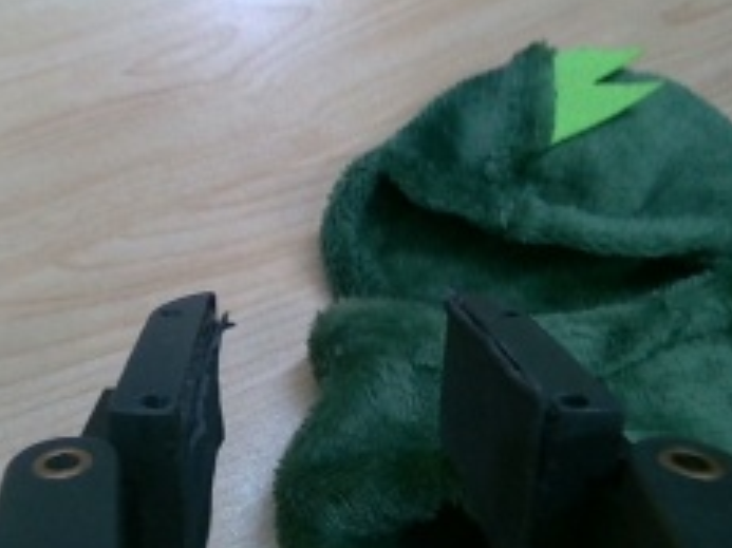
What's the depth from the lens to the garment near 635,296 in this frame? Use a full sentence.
In camera coordinates, the garment near 635,296 has a depth of 167 mm.
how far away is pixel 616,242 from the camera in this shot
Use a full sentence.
Looking through the camera, pixel 616,242 is about 160 mm away.
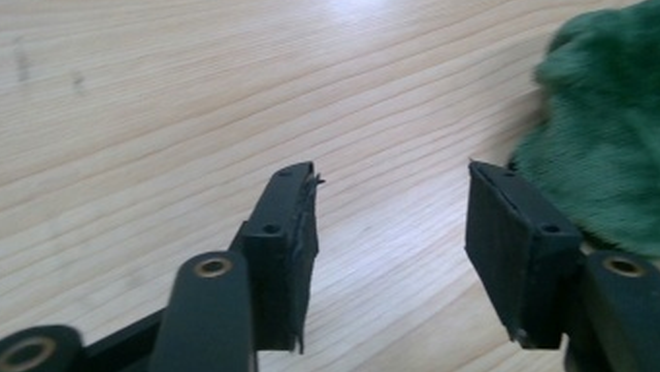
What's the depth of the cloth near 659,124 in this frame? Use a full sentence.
In camera coordinates, the cloth near 659,124 has a depth of 155 mm.
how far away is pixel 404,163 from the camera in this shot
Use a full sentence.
Looking through the camera, pixel 404,163 is about 185 mm away.
